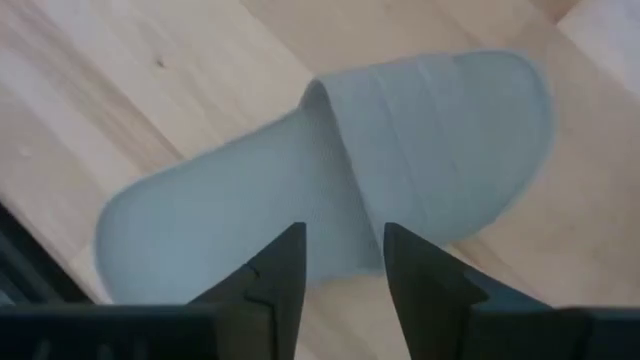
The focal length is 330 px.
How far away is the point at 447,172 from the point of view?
0.573ft

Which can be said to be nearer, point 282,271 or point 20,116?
point 282,271

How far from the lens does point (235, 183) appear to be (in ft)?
0.629

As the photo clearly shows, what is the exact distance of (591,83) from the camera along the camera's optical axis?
8.62 inches

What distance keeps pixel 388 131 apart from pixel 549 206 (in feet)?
0.427

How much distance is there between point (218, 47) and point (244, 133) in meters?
0.062

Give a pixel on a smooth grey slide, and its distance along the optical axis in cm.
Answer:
[330,175], 19.1 cm

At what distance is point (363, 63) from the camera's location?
217 mm

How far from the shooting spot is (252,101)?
8.39 inches

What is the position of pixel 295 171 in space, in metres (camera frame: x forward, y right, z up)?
(0.192, -0.014, 0.004)

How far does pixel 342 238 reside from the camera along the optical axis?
0.188 m

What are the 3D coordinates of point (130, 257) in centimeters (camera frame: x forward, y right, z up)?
(18.4, -10.8, -4.5)

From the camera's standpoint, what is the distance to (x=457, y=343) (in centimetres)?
6.6

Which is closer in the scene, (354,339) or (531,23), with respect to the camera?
(354,339)

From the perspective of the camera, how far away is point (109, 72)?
8.41 inches

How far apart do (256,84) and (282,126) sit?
39 mm

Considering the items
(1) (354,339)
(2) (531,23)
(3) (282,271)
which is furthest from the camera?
(2) (531,23)
